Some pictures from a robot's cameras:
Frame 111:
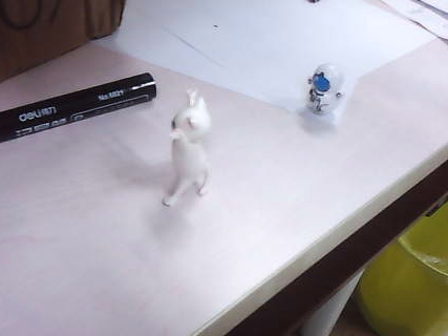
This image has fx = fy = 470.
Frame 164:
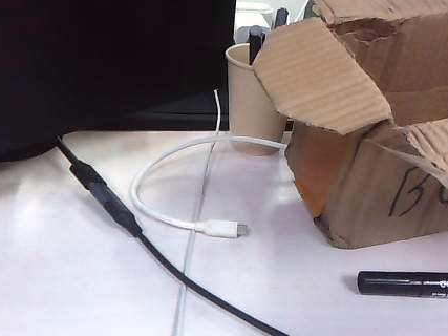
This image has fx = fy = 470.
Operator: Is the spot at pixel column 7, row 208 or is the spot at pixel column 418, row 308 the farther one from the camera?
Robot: spot at pixel column 7, row 208
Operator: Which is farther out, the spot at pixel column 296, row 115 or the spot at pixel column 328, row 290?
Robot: spot at pixel column 328, row 290
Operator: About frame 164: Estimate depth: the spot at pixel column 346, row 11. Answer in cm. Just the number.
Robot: 33.7
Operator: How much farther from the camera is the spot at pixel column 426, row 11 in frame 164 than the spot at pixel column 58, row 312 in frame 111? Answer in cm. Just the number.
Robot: 14.7
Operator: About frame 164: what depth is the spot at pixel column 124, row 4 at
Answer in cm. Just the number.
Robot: 34.9
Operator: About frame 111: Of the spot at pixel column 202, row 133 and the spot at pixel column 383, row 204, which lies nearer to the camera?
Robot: spot at pixel column 202, row 133
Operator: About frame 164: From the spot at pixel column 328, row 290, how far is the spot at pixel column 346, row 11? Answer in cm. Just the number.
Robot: 19.4
